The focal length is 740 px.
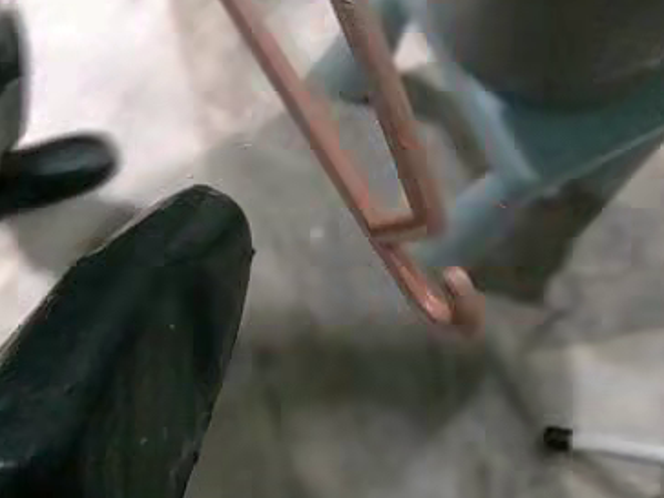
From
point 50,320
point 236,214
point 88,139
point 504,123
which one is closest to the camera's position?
point 50,320

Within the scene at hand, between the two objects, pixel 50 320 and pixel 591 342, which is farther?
pixel 591 342

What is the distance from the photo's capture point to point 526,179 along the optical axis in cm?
64.9

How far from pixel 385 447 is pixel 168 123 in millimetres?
455

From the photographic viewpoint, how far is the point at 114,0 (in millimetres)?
922

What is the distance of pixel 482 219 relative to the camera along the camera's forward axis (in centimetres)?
74.7

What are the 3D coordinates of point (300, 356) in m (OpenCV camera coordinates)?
(-0.034, 0.121, 0.872)

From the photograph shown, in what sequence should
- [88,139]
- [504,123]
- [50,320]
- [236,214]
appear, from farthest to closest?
[88,139] > [504,123] > [236,214] > [50,320]

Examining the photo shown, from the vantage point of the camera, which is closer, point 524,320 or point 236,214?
point 236,214

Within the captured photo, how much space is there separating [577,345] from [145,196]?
0.556 metres

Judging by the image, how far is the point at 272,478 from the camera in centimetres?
84.8

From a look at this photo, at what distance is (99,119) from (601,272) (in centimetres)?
65.2

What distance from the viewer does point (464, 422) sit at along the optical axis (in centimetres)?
88.7

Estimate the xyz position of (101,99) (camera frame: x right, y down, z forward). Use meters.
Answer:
(-0.267, -0.176, 0.888)

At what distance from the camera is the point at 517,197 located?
68.3cm

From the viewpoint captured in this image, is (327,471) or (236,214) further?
(327,471)

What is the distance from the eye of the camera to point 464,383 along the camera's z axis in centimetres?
89.5

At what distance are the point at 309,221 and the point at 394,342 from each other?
0.579 ft

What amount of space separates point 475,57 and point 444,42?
45 mm

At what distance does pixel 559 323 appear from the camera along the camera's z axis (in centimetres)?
92.6

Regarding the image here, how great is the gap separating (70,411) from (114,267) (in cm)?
1.8

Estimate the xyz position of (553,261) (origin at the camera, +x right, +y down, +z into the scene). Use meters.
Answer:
(0.289, 0.018, 0.942)

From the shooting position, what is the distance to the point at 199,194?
0.097 m
